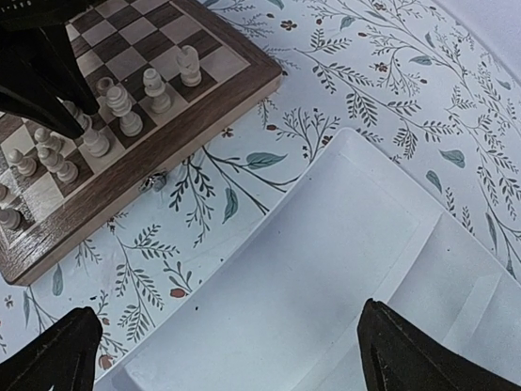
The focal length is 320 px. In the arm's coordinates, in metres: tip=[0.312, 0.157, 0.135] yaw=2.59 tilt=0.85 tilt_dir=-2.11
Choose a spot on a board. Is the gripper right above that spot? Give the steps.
Board: pixel (137, 31)
Where the gripper would land: (230, 309)
Error right in the image: about -0.084 m
Error up in the image: about 0.242 m
Image right, in the arm's axes = (cos(yaw), sin(yaw)) = (cos(2.59), sin(2.59)) = (-0.852, 0.524)
Image up, in the arm's axes = (-sin(yaw), cos(yaw)) = (-0.524, -0.852)
Move = error right * image right + error up * image up = -0.084 * (-0.852, 0.524) + 0.242 * (-0.524, -0.852) = (-0.055, -0.250) m
Target = tip + move = (0.312, 0.157) + (-0.055, -0.250) = (0.257, -0.093) m
Length of the move = sqrt((-0.055)^2 + (-0.250)^2) = 0.256 m
Lined up (within 0.02 m)? 0.256 >= 0.02, so no
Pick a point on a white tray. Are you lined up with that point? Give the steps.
White tray: pixel (356, 233)
Where the gripper would land: (230, 309)
Error right in the image: about 0.098 m
Error up in the image: about 0.051 m
Image right, in the arm's axes = (cos(yaw), sin(yaw)) = (cos(2.59), sin(2.59)) = (-0.852, 0.524)
Image up, in the arm's axes = (-sin(yaw), cos(yaw)) = (-0.524, -0.852)
Move = error right * image right + error up * image up = 0.098 * (-0.852, 0.524) + 0.051 * (-0.524, -0.852) = (-0.110, 0.008) m
Target = tip + move = (0.312, 0.157) + (-0.110, 0.008) = (0.202, 0.165) m
Length of the move = sqrt((-0.110)^2 + 0.008^2) = 0.110 m
Lined up (within 0.02 m)? 0.110 >= 0.02, so no
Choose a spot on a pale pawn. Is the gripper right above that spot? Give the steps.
Pale pawn: pixel (151, 78)
Where the gripper would land: (230, 309)
Error right in the image: about -0.051 m
Error up in the image: about 0.150 m
Image right, in the arm's axes = (cos(yaw), sin(yaw)) = (cos(2.59), sin(2.59)) = (-0.852, 0.524)
Image up, in the arm's axes = (-sin(yaw), cos(yaw)) = (-0.524, -0.852)
Move = error right * image right + error up * image up = -0.051 * (-0.852, 0.524) + 0.150 * (-0.524, -0.852) = (-0.035, -0.155) m
Target = tip + move = (0.312, 0.157) + (-0.035, -0.155) = (0.277, 0.002) m
Length of the move = sqrt((-0.035)^2 + (-0.155)^2) = 0.159 m
Lined up (within 0.02 m)? 0.159 >= 0.02, so no
